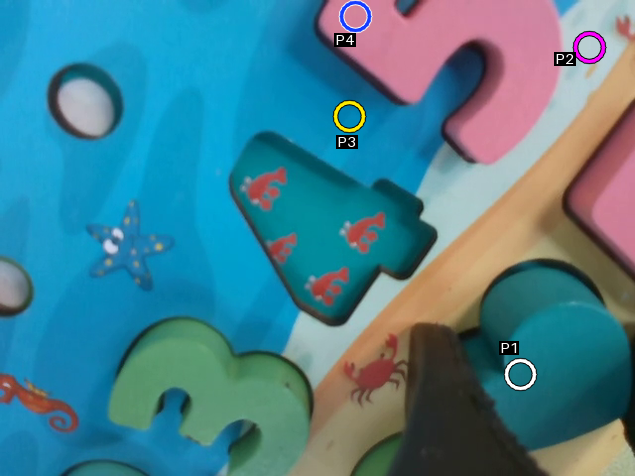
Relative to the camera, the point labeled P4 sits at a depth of 0.092 m.
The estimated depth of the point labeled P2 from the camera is 0.100 m.
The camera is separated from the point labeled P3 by 0.103 m.
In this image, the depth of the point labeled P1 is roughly 0.107 m.
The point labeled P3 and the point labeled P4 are 0.017 m apart.
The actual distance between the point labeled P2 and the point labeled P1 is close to 0.056 m.
